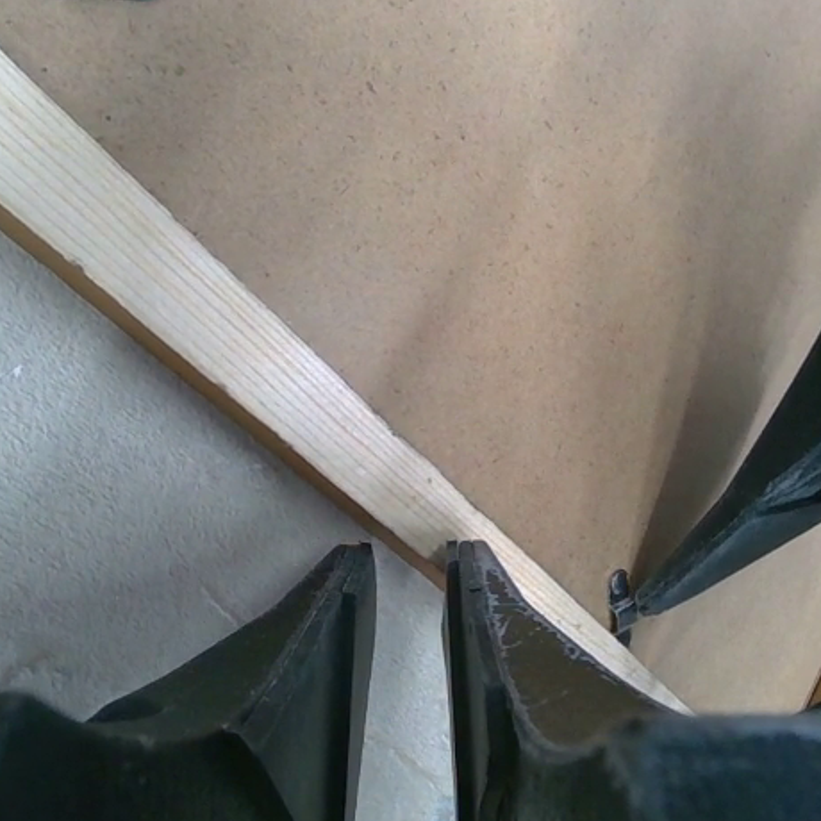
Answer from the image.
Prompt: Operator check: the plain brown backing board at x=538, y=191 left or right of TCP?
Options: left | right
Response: right

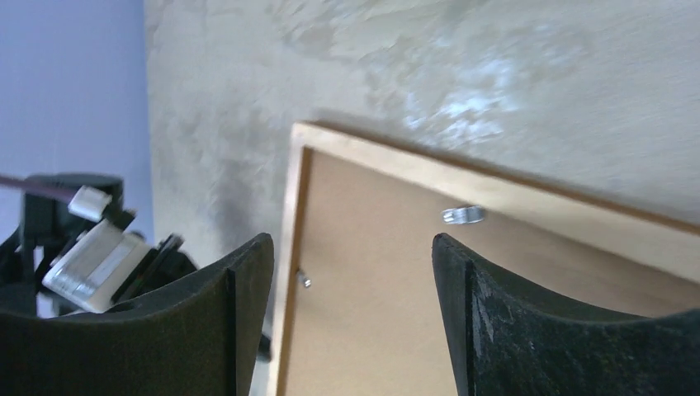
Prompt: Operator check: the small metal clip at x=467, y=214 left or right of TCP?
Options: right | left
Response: right

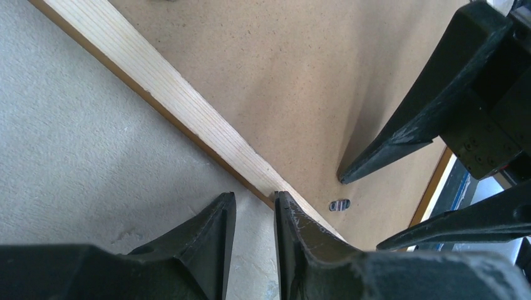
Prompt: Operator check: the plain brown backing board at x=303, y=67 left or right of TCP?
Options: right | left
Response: right

